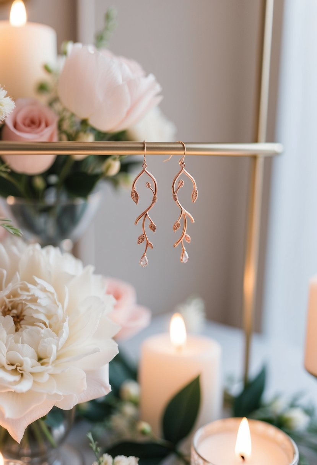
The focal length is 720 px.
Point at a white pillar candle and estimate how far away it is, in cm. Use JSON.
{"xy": [178, 373], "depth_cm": 53.5}
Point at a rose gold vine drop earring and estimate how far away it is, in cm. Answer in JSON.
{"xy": [147, 210], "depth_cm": 39.6}
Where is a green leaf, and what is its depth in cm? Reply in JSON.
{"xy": [181, 412], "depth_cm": 50.0}
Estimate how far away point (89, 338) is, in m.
0.409
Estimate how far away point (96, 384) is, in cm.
40.8
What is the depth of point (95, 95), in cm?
44.0
